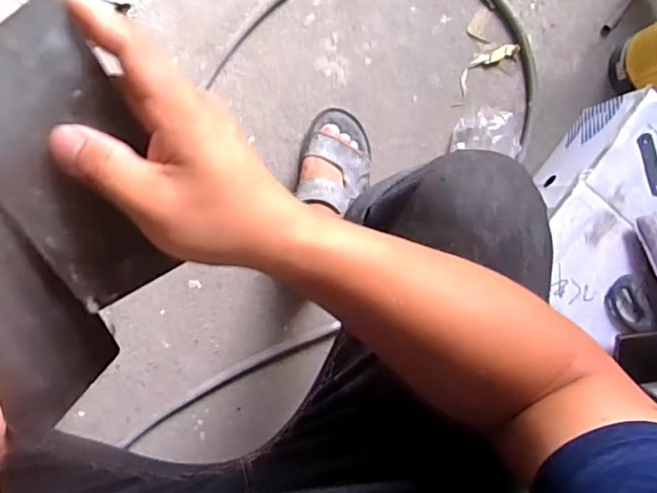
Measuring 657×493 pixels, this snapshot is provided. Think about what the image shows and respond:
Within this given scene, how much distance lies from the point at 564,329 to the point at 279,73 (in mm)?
647

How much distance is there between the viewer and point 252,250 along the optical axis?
0.900ft

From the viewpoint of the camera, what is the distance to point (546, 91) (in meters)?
0.908

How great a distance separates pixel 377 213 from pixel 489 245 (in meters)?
0.107

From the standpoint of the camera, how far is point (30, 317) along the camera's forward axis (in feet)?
0.934

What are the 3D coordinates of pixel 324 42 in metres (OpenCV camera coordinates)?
(-0.004, -0.312, 0.862)

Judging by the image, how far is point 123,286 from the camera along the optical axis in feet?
0.987

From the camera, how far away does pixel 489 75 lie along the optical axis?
2.955 ft

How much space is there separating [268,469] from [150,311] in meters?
0.436

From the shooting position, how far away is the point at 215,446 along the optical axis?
2.800ft

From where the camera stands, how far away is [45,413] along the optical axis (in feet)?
0.941

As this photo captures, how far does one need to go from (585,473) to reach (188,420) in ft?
2.265

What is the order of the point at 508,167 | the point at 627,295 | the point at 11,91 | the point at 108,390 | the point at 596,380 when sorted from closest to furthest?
the point at 11,91
the point at 596,380
the point at 508,167
the point at 627,295
the point at 108,390

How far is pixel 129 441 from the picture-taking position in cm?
82.8

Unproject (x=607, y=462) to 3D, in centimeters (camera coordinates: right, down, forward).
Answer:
(13.9, 10.7, 26.4)

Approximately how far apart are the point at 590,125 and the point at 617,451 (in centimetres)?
71.1

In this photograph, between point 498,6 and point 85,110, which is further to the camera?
point 498,6

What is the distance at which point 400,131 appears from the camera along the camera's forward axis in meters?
0.883

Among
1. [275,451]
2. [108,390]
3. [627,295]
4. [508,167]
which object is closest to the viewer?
[508,167]

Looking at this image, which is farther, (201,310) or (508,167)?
(201,310)

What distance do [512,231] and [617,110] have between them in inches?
21.52

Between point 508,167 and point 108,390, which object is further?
point 108,390

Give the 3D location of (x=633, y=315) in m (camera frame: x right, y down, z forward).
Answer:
(0.420, 0.095, 0.735)
